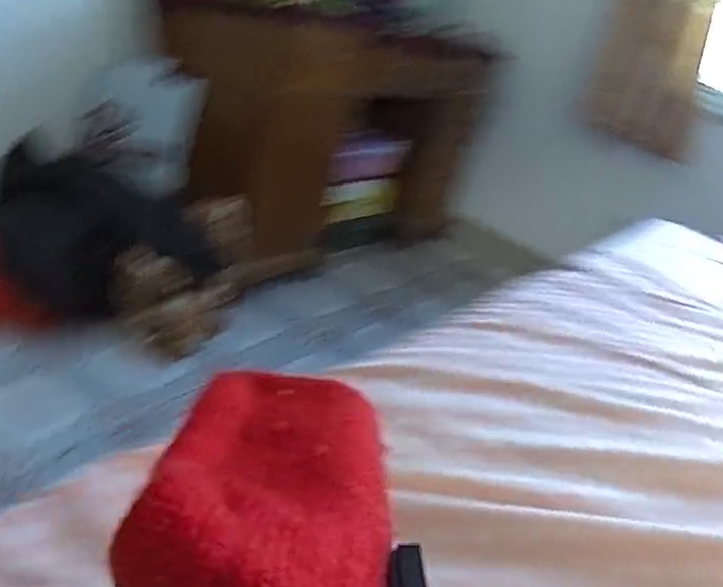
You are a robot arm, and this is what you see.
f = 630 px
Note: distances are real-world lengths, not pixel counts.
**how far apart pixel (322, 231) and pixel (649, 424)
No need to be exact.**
143 cm.

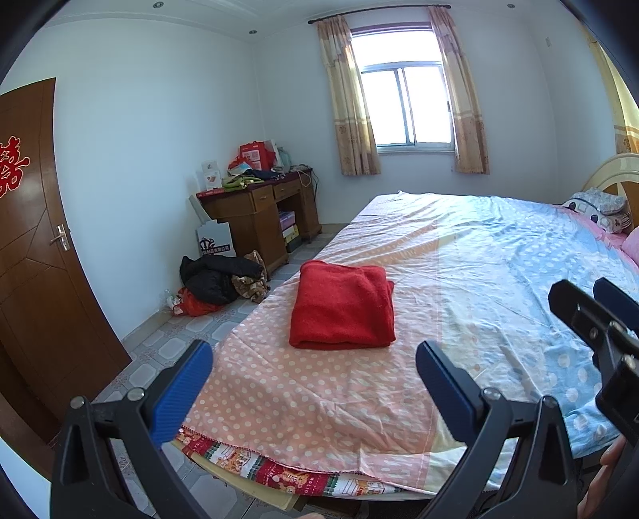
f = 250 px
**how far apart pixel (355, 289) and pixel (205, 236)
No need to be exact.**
172 cm.

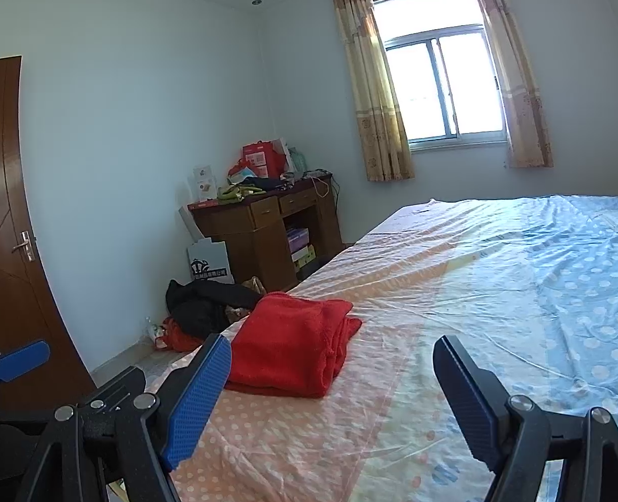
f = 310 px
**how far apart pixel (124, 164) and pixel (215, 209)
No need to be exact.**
69 cm.

